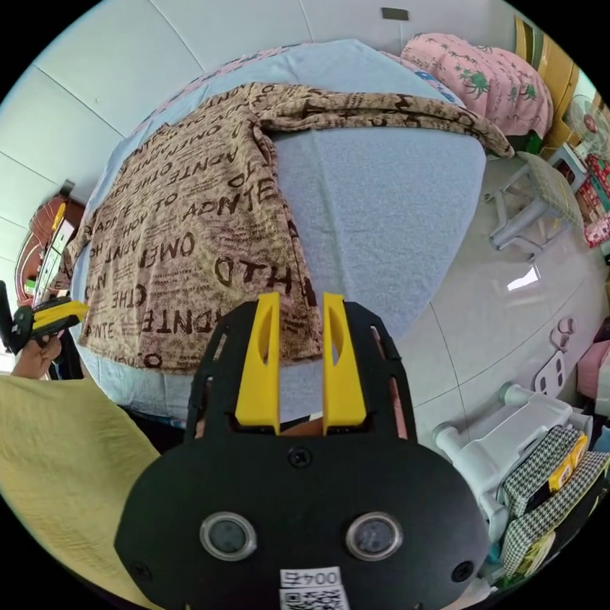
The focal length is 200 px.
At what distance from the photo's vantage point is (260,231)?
0.756ft

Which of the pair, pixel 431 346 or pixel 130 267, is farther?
pixel 431 346

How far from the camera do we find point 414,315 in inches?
7.42

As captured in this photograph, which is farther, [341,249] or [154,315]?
[154,315]

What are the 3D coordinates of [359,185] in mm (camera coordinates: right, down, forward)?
(68, -149, 217)

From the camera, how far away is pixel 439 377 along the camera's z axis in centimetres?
90.0

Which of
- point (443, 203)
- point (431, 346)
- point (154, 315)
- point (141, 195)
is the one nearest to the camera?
point (443, 203)

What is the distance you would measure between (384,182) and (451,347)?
1045 millimetres

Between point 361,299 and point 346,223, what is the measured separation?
9.0 centimetres

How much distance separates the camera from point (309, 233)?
22.2 centimetres

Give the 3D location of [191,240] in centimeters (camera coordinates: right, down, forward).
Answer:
(-16.7, -9.4, 25.7)

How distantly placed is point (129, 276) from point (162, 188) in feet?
0.621

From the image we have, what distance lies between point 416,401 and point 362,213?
1086mm

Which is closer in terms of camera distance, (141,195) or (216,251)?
(216,251)

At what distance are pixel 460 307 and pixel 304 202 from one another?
1086mm

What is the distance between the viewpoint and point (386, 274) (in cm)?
19.8

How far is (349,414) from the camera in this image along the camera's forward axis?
0.198 ft

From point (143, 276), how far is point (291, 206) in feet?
0.904

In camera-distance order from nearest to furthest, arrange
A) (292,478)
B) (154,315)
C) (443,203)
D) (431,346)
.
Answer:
(292,478), (443,203), (154,315), (431,346)

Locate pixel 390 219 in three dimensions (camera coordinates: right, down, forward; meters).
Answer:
(0.098, -0.097, 0.204)

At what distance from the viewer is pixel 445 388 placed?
0.885 m

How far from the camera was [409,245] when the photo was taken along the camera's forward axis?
19.6cm

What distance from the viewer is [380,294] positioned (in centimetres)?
19.6
